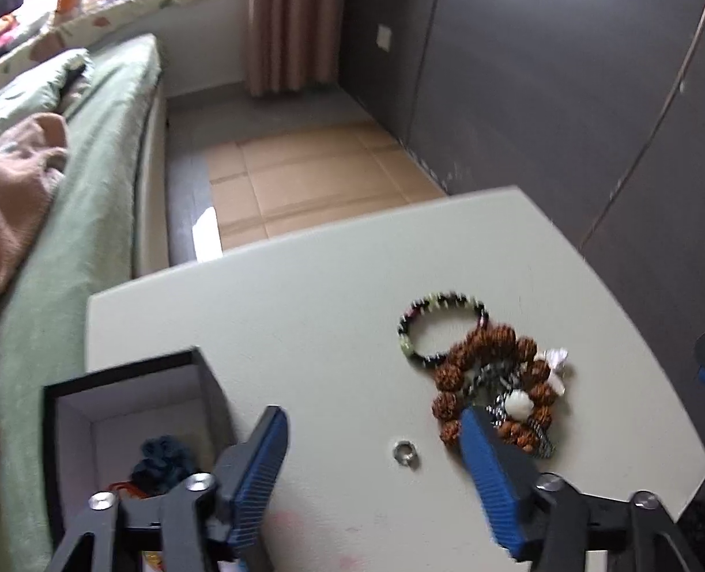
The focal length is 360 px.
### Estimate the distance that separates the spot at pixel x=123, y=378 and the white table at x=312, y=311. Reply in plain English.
I get 13.6 centimetres.

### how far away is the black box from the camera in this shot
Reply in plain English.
It's about 15.1 centimetres away.

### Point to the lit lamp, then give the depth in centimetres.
I can't tell, because I don't see any lit lamp.

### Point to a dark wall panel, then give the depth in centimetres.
x=572, y=64, 50.7 centimetres

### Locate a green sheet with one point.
x=82, y=196

